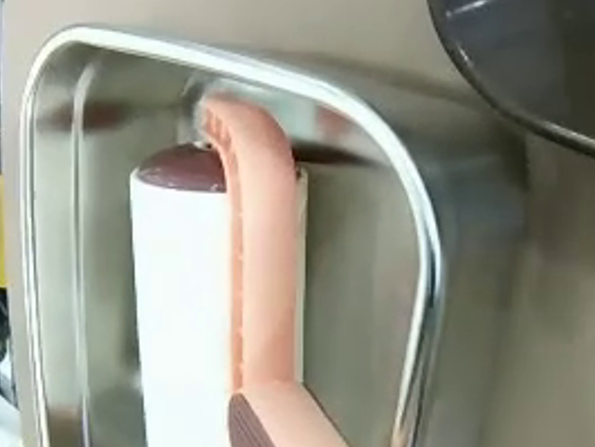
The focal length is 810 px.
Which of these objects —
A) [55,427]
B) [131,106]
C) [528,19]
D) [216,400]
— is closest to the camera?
[528,19]

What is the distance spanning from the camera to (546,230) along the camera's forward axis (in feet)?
0.575

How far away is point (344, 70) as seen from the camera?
0.204 meters

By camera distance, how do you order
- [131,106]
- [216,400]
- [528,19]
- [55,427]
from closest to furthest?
[528,19]
[216,400]
[131,106]
[55,427]

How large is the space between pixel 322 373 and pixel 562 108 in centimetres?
11.4

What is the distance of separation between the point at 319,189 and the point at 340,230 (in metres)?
0.012

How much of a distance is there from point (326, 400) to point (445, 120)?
10.1 centimetres

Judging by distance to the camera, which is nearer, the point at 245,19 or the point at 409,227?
the point at 409,227

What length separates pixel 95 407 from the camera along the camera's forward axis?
249 millimetres

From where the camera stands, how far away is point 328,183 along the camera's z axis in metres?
0.213

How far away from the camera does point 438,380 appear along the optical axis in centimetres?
14.3

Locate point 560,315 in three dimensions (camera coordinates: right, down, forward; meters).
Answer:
(0.059, 0.020, 0.176)

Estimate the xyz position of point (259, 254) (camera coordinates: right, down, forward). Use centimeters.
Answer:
(-0.8, 0.6, 16.9)

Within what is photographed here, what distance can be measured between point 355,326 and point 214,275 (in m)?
0.047

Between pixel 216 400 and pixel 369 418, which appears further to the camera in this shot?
pixel 369 418

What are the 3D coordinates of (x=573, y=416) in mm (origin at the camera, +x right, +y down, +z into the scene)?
(64, 44, 178)

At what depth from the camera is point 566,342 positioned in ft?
0.577

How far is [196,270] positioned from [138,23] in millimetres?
103

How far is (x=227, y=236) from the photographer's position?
0.596ft

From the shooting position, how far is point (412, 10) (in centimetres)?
18.8

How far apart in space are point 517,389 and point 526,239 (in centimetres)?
3.7

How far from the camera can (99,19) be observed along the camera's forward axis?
0.878 ft

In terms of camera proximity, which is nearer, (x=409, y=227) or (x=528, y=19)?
(x=528, y=19)
